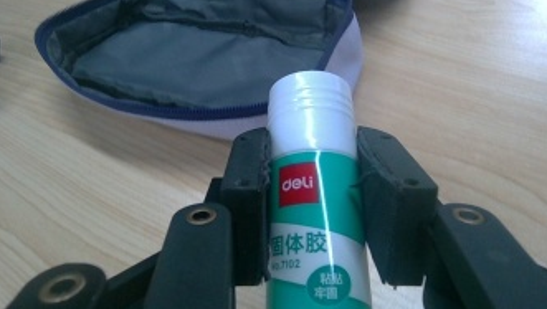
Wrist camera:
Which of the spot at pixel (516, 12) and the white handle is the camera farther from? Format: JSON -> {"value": null}
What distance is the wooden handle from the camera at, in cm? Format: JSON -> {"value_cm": null}
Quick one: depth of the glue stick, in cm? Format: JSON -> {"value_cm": 8.3}
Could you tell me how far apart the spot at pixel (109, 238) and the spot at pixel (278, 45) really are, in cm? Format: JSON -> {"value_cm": 16.3}
